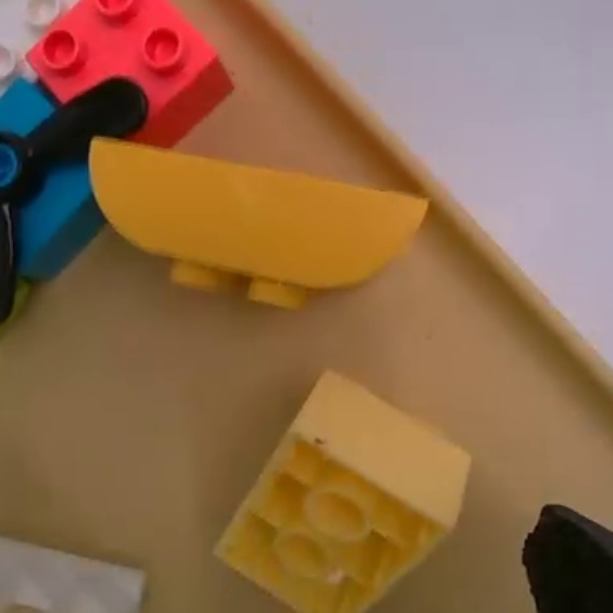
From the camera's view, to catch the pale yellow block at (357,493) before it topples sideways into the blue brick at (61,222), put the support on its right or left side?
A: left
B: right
A
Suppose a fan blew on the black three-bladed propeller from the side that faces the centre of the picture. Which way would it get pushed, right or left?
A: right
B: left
B
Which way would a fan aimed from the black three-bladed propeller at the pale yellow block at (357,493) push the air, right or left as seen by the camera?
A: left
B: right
B
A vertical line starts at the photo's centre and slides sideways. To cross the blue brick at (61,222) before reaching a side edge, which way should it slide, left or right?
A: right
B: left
B
